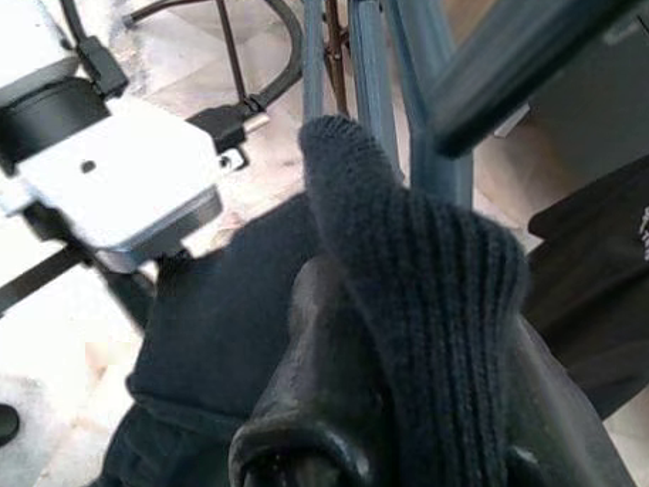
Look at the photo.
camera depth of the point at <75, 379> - 0.871 m
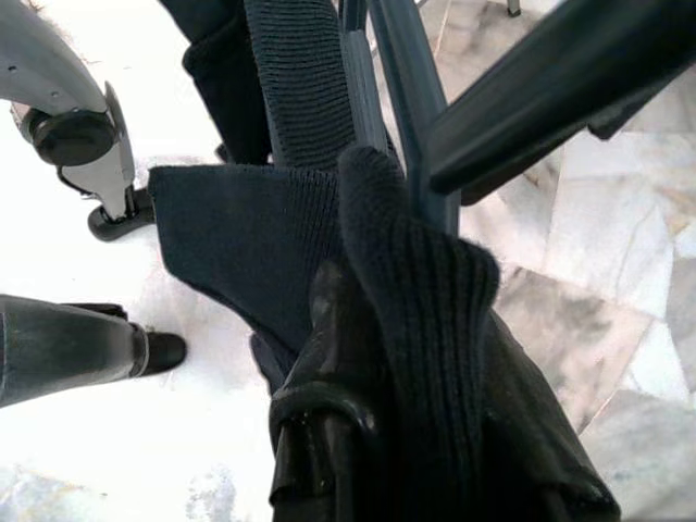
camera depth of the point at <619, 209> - 0.996 m
